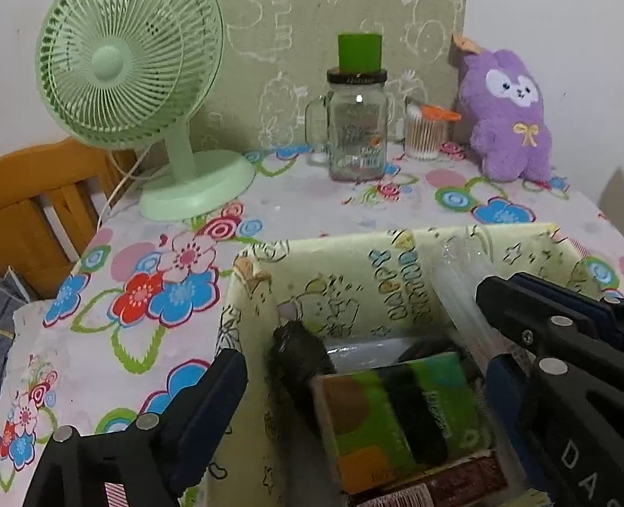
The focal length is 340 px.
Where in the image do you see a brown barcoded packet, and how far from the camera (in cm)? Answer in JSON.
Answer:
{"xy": [416, 500], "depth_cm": 10.4}

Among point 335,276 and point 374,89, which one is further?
point 374,89

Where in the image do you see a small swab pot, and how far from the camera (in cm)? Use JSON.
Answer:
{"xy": [424, 135], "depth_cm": 44.0}

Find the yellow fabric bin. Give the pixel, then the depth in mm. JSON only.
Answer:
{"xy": [252, 328], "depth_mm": 162}

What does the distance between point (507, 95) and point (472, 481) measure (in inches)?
18.21

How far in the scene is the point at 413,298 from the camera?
195 mm

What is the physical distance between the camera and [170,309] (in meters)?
0.284

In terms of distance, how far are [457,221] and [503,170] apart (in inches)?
5.35

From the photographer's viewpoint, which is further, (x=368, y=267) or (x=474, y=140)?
(x=474, y=140)

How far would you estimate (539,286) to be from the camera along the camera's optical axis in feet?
0.347

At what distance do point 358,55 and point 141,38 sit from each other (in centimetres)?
23.2

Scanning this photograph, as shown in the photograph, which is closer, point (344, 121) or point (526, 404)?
point (526, 404)

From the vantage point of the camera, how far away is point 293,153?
1.659ft

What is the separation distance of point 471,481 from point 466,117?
0.478 metres

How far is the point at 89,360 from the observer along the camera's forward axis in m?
0.244

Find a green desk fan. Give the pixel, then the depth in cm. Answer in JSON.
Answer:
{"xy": [130, 61], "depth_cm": 23.6}

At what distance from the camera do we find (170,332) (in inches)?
10.37

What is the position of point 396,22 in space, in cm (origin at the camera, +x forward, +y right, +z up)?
(40.2, 11.1, 34.6)

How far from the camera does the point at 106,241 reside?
1.252 feet

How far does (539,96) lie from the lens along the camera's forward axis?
0.377 metres

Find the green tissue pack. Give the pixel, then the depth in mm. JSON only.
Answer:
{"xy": [405, 421], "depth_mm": 128}

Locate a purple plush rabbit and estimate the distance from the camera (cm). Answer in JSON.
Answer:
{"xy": [511, 116], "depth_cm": 37.0}

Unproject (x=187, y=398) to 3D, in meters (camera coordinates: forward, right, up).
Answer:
(0.084, -0.037, -0.040)
